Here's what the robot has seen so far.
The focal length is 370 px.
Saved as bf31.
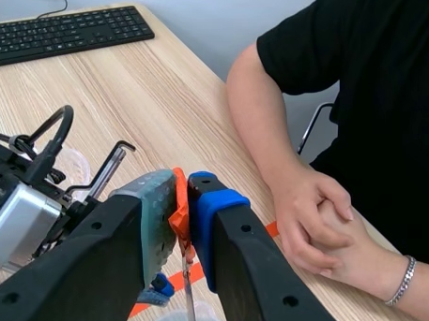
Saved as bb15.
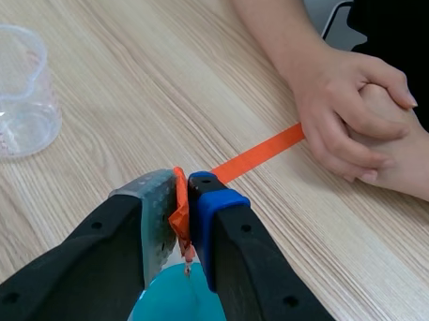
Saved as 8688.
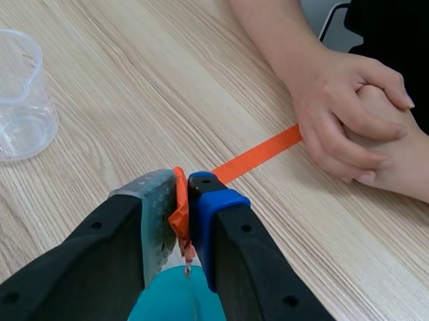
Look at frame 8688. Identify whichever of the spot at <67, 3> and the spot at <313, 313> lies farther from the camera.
spot at <67, 3>
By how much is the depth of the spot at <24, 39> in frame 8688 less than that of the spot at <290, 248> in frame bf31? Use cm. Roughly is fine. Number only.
12
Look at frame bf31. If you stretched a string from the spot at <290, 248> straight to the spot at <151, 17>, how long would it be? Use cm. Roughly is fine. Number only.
64
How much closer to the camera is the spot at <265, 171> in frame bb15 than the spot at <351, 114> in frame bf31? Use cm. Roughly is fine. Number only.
25
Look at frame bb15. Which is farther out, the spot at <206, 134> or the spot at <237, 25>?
spot at <237, 25>
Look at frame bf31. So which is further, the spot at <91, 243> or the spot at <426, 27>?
spot at <426, 27>
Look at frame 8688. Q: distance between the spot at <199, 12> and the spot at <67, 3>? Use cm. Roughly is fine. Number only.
18
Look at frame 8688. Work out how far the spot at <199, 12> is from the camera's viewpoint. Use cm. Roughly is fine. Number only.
51
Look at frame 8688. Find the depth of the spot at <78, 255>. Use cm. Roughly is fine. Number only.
7
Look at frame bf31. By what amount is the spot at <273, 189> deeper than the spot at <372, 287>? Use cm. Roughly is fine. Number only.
9
